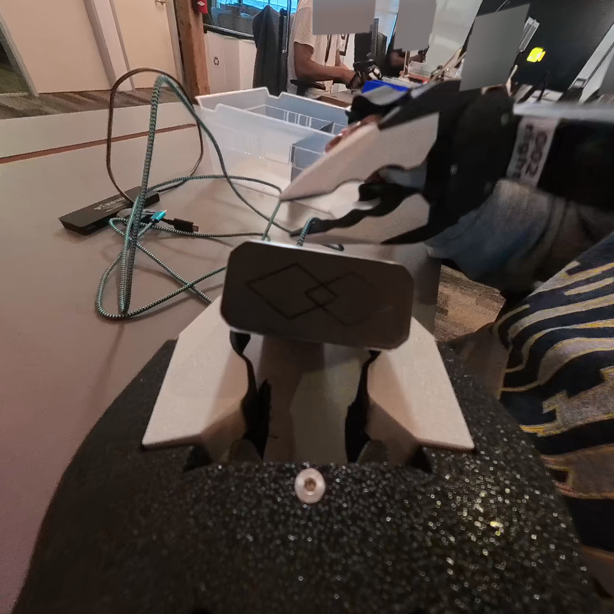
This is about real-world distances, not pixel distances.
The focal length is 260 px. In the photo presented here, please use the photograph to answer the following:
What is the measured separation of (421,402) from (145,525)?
6.6 centimetres

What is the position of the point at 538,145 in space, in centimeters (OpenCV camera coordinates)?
(13.9, -9.7, 15.5)

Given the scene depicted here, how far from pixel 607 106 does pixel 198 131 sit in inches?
25.51

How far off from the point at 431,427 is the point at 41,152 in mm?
595

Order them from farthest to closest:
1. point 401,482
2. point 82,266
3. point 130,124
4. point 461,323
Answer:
point 461,323 → point 130,124 → point 82,266 → point 401,482

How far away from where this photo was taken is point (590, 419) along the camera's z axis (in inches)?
5.52

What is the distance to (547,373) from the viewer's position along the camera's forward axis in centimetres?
18.1

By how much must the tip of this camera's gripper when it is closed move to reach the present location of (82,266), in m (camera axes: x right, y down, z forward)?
(-0.209, -0.022, 0.089)

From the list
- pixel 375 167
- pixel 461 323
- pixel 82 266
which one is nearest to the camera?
pixel 375 167

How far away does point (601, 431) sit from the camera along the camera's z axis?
5.22 inches

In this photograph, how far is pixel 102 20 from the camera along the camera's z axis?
2965mm

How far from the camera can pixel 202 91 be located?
301.2cm

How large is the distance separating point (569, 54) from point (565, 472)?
18.777 ft

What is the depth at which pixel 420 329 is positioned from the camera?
9.7cm

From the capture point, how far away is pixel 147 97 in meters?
3.427

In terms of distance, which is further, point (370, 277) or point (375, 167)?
point (375, 167)

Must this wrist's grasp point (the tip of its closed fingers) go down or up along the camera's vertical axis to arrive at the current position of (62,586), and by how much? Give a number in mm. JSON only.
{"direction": "down", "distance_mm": 60}

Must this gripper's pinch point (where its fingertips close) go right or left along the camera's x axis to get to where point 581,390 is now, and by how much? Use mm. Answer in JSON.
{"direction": "right", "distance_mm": 163}

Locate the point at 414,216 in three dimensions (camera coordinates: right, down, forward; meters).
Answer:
(0.076, -0.064, 0.183)

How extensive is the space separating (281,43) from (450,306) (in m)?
1.761

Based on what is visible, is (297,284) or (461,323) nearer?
(297,284)

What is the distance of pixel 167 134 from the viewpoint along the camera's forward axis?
523mm

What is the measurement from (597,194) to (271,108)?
0.540 m

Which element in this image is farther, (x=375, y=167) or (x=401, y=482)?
(x=375, y=167)

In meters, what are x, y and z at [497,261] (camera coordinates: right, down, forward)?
(0.218, -0.052, 0.294)

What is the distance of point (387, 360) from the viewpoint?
0.273 feet

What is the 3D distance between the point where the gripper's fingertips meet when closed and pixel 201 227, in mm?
224
